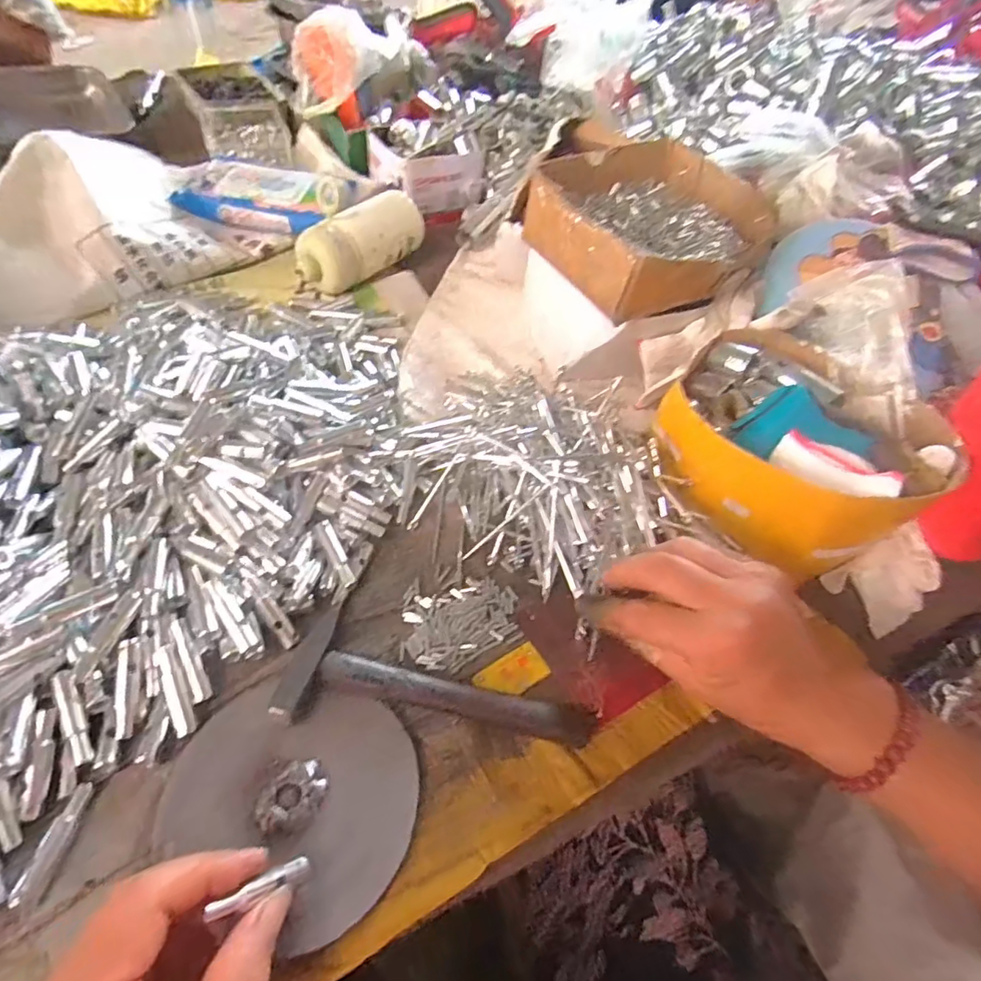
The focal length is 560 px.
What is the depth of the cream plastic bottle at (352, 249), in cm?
59.2
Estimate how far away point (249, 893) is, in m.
0.24
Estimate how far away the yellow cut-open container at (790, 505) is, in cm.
40.7
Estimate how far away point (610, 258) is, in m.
0.46
